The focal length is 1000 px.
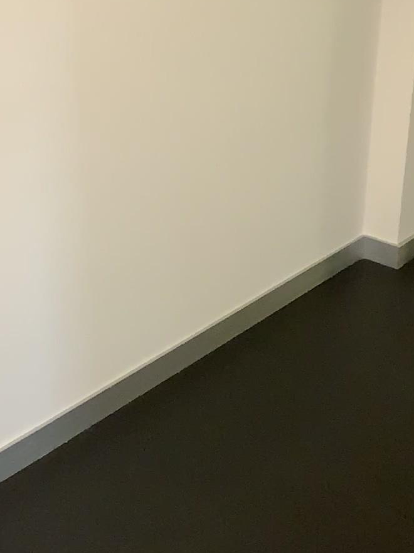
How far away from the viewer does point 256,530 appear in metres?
2.14

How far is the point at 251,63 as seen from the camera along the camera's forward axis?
2542mm

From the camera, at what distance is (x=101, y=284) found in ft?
7.74

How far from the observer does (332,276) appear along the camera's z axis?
3161mm

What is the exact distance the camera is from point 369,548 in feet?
6.88

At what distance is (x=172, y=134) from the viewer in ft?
7.84

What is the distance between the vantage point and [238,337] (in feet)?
9.28

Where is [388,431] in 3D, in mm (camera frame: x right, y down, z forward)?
(441, 374, 2454)

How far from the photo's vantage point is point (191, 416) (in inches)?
98.5

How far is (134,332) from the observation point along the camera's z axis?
2.50 meters
